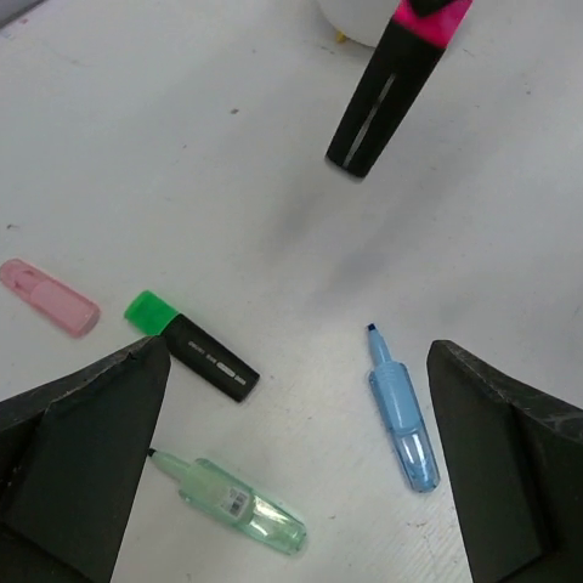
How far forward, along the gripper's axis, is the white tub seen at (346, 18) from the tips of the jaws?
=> Approx. 14.4 inches.
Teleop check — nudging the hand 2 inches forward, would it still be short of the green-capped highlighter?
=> Yes.
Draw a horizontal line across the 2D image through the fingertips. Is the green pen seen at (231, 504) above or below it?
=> Below.
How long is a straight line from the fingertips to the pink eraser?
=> Approx. 10.6 inches.
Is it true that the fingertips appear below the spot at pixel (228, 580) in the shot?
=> No.
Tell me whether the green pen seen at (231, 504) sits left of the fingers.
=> Yes.
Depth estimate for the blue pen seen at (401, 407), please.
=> Approx. 12.5 inches.
